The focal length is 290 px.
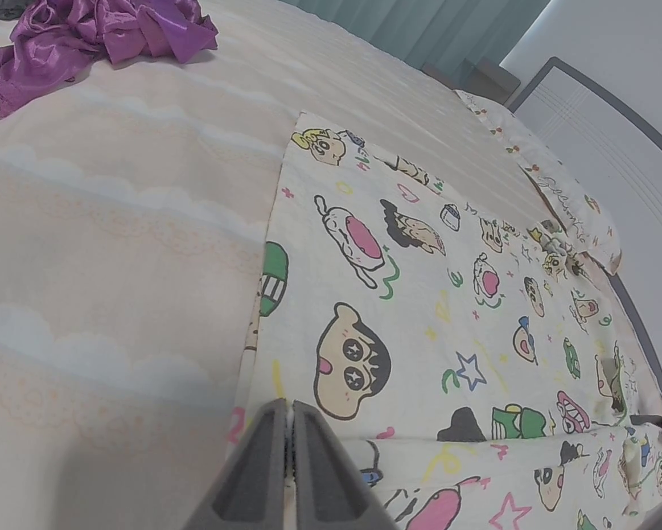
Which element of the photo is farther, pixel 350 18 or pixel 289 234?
pixel 350 18

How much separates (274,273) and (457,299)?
5.19 inches

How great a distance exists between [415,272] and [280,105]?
0.582ft

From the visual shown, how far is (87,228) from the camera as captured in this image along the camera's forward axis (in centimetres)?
9.4

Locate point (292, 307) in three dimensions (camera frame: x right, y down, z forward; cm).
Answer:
(-1.6, 1.8, 12.1)

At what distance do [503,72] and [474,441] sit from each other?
1735mm

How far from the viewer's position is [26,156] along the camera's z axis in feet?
0.297

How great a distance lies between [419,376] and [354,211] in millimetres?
102

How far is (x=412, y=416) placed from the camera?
0.121 m

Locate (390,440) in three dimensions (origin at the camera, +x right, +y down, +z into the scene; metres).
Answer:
(0.023, 0.065, 0.101)

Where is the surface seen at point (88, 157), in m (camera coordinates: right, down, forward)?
(-0.119, -0.054, 0.111)

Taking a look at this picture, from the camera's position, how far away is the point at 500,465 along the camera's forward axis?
4.26 inches

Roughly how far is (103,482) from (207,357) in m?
0.052

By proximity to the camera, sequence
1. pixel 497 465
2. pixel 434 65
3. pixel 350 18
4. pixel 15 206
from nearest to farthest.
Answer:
1. pixel 15 206
2. pixel 497 465
3. pixel 350 18
4. pixel 434 65

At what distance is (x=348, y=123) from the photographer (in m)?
0.280

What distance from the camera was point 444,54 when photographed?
1318mm

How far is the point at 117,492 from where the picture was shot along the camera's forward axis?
57mm

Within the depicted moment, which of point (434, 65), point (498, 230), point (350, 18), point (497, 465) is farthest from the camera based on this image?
point (434, 65)

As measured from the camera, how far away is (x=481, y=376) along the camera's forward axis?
0.542 feet

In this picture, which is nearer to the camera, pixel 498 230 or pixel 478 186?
pixel 498 230

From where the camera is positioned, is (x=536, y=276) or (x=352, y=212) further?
(x=536, y=276)

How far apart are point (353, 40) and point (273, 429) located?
3.337 feet

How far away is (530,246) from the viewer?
35.4 cm
